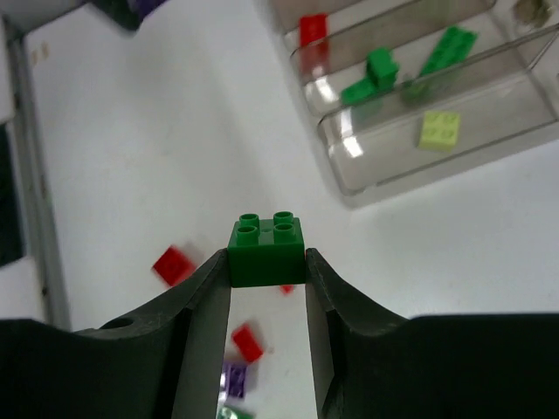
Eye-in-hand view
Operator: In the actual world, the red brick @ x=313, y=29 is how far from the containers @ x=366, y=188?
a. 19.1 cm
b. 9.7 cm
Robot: a
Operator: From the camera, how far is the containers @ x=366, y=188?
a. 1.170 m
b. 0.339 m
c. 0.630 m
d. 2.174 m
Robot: b
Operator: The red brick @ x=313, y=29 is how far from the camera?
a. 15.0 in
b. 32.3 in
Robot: a
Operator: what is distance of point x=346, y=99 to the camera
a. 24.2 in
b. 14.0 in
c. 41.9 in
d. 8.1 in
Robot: b
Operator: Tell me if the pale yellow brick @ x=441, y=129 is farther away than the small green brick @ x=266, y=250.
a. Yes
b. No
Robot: a
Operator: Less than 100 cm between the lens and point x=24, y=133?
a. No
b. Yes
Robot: b
